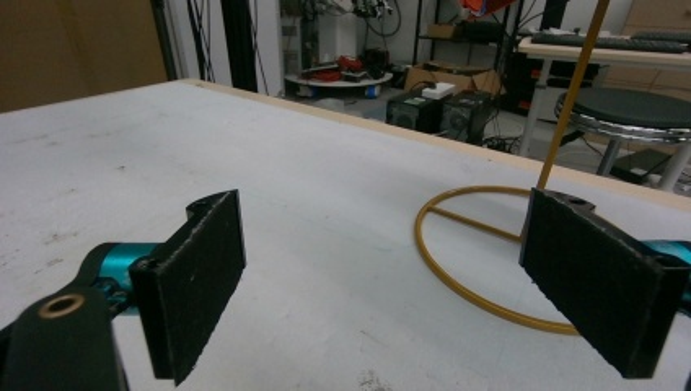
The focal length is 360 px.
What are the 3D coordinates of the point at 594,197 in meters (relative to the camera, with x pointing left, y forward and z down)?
(-0.223, 0.315, 0.003)

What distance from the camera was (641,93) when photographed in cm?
94.1

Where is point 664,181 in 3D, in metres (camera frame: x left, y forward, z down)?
(-1.301, 1.434, -0.054)

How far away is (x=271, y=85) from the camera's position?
2458 millimetres

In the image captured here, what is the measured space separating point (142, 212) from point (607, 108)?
985 millimetres

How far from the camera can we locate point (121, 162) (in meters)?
0.368

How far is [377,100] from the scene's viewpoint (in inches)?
109.86

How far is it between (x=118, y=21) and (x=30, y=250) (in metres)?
1.709

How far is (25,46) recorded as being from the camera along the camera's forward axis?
1308 mm

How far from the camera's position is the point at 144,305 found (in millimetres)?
64

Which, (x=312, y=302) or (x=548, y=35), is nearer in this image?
(x=312, y=302)

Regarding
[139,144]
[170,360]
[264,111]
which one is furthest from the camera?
[264,111]

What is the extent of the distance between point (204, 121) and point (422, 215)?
34.5cm

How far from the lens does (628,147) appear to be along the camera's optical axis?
200.7cm

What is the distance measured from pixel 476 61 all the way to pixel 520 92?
558 millimetres

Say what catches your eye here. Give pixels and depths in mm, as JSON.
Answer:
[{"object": "stand", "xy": [572, 90], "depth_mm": 200}]

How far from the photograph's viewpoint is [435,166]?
14.37 inches

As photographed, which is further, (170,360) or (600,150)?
(600,150)
